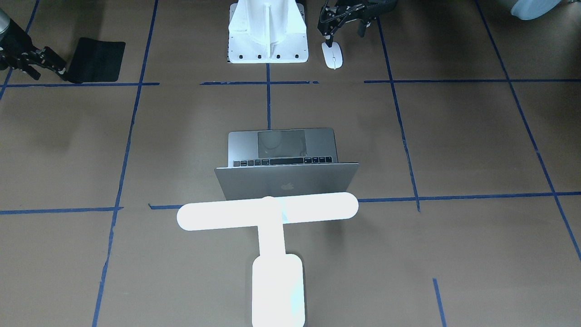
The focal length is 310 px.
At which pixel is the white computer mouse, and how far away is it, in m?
(333, 57), 1.015 m
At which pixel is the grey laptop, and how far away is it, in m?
(268, 162), 0.871 m
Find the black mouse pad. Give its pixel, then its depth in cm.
(93, 60), 100.2 cm
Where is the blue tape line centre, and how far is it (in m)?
(268, 102), 0.965 m
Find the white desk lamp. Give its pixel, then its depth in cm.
(278, 292), 42.7 cm
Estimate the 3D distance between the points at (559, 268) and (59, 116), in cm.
143.3
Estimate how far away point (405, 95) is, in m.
1.007
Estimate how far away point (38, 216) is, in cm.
79.4
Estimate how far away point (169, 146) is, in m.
0.890
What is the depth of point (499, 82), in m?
1.042
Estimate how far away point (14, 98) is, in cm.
92.6
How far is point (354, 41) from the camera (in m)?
1.083
